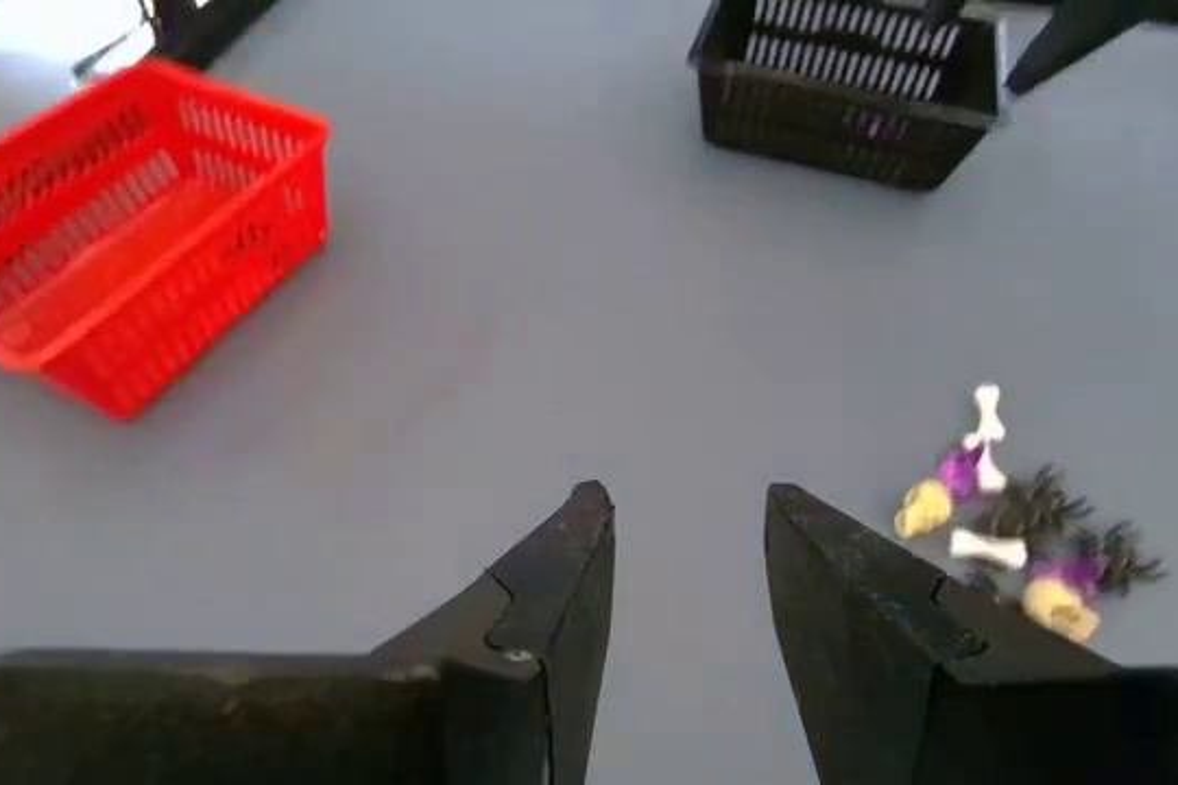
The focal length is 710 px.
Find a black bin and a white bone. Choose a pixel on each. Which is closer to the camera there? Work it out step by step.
Black bin: at (856, 94), depth ≈ 33.5 cm
White bone: at (974, 546), depth ≈ 25.3 cm
Comparison: 25.3 < 33.5
Closer: white bone
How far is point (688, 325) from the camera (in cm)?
31.3
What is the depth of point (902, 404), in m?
0.293
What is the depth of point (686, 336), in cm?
31.0
